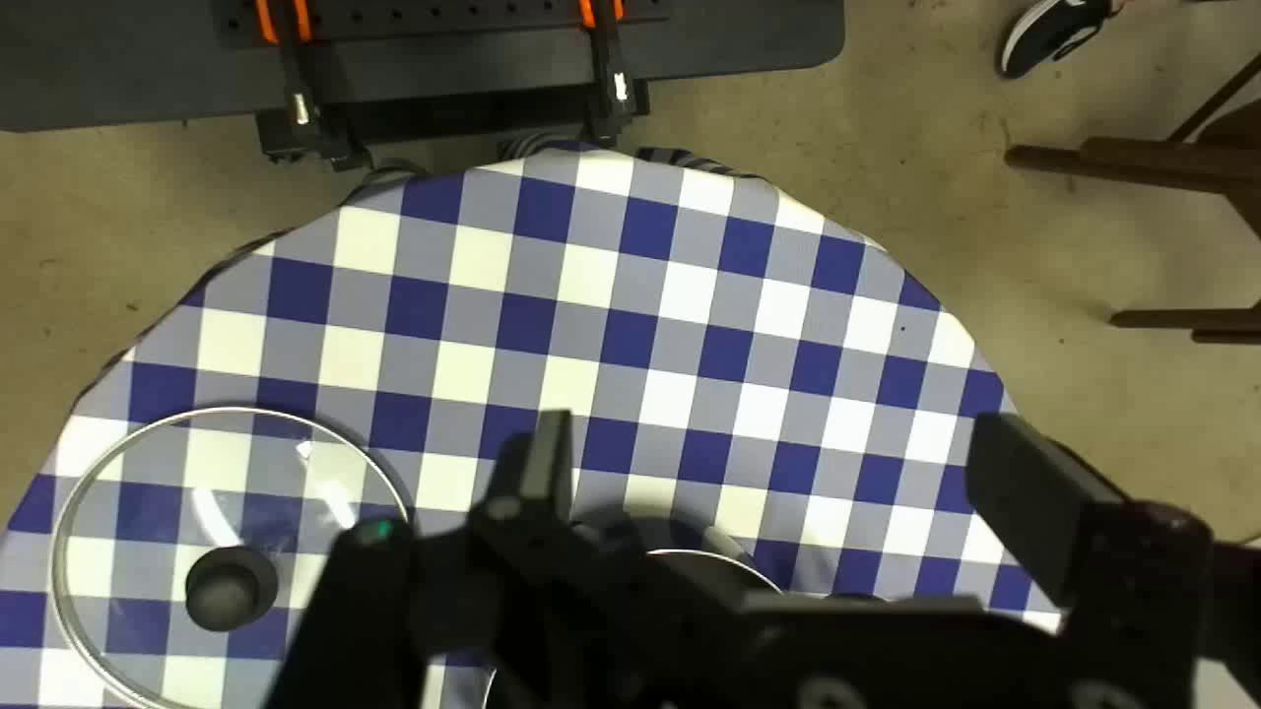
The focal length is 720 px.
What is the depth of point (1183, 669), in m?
0.081
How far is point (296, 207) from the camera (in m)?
1.151
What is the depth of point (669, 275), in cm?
56.0
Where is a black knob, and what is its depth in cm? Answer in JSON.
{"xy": [230, 584], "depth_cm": 49.4}
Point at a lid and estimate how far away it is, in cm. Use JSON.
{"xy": [208, 510], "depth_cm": 52.6}
